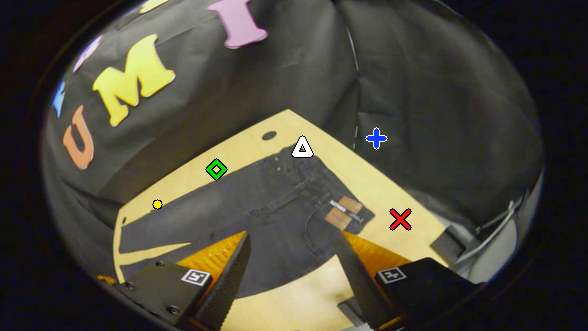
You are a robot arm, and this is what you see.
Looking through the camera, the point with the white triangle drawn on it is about 45 cm away.
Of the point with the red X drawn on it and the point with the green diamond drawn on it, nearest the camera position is the point with the red X drawn on it.
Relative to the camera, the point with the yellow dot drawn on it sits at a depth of 45 cm.
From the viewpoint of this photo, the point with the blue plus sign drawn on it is 83 cm away.
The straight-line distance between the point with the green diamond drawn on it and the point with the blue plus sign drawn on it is 79 cm.
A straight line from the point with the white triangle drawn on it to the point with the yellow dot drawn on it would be 57 cm long.
